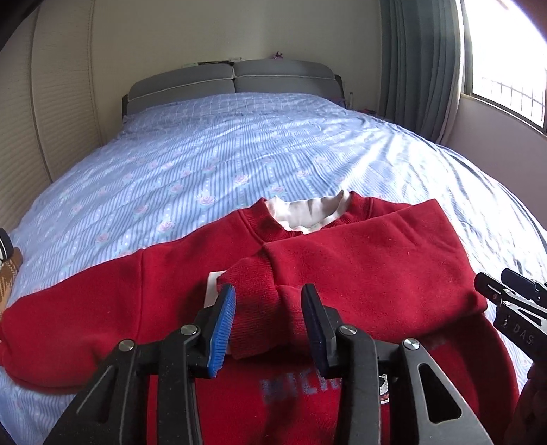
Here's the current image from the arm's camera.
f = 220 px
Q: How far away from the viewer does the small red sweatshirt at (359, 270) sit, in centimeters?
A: 17.6
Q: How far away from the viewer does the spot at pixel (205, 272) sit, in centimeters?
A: 17.9
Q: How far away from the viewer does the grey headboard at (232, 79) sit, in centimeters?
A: 142.5
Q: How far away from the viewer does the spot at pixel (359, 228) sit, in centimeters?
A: 20.4
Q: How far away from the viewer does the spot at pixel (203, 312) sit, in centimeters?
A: 9.0
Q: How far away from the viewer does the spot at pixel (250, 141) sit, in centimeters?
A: 50.9
